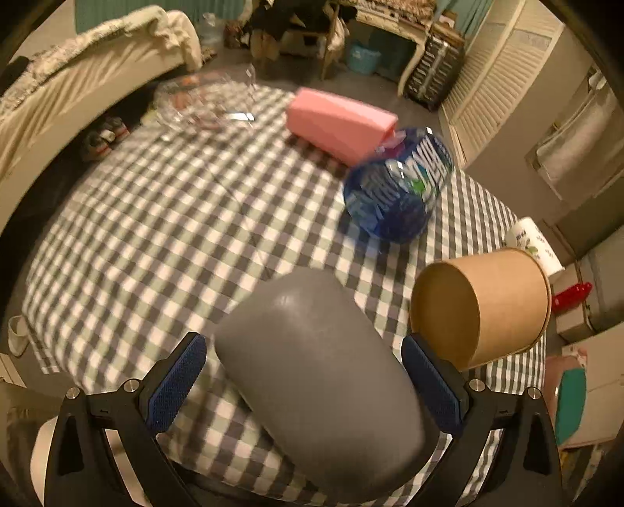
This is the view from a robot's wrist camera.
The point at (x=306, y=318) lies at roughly 8.9cm from the camera.
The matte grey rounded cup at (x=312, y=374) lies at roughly 8.2cm from the camera.
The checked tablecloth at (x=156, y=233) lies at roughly 15.1cm from the camera.
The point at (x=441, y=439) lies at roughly 12.4cm from the camera.
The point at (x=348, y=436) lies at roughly 7.3cm from the camera.
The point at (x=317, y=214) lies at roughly 18.4cm from the camera.
